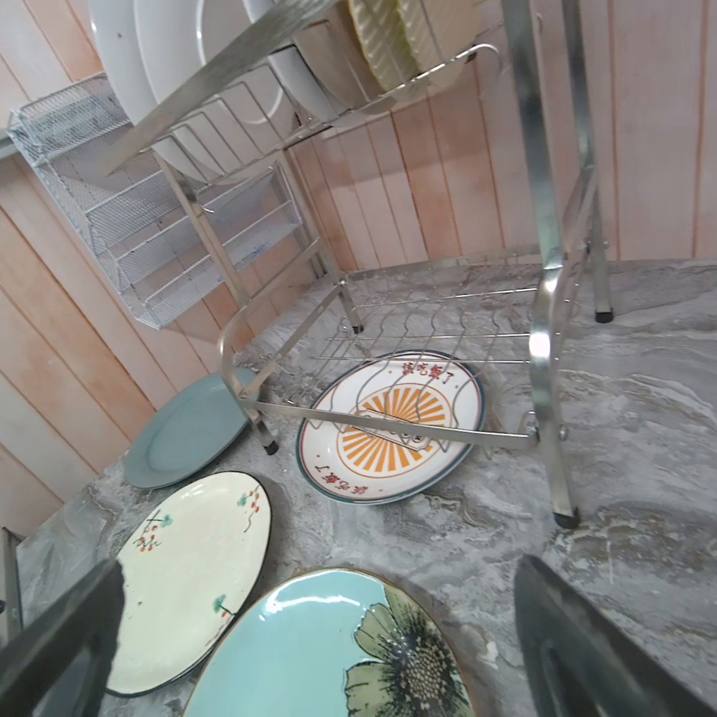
Prompt: Going 0.05 m along the direction the fingers point: short of the pale blue plate at (291, 663) still? Reply YES or NO.
Response: YES

Prompt: How far would the fingers have to move in a straight line to touch the white sunburst plate at (414, 386)? No need to be exact.
Response: ~0.40 m

Prompt: Ignoring left-right and up-down, how far ahead of the fingers along the tool axis is the painted flower at (410, 683)? No need to be exact.
Response: ~0.07 m

Prompt: Which direction and how far sideways to align the fingertips with the painted flower at (410, 683)? No need to be exact.
Response: 0.05 m to the right

Prompt: How big a vertical shift, in the tool frame, aims the gripper at the pale blue plate at (291, 663)? No need to be exact.
Response: 0.22 m down

Prompt: What's the lateral misalignment of the pale blue plate at (291, 663) relative to the jaws? No need to be exact.
Response: 0.02 m to the left

